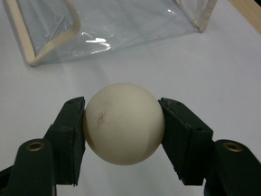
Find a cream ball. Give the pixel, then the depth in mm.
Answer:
(123, 124), 68 mm

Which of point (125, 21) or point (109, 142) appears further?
point (125, 21)

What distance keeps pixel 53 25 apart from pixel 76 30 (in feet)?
0.247

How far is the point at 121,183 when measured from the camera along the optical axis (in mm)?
171

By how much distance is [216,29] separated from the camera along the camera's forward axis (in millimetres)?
310

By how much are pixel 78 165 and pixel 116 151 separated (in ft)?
0.055

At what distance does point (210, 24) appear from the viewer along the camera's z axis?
312 mm

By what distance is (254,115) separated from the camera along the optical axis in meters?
0.246

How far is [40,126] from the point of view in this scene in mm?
176

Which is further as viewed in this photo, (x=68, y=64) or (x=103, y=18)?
(x=103, y=18)

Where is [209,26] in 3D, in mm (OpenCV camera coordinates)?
(115, -106, 309)

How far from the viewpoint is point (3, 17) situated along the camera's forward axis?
0.226 m

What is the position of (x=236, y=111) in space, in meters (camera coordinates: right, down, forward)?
(0.122, 0.016, 0.243)

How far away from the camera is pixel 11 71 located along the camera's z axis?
0.196m

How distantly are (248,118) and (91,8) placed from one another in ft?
0.793

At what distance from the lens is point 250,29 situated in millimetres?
328

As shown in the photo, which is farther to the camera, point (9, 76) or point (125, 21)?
point (125, 21)

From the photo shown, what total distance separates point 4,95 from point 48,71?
5.1 cm
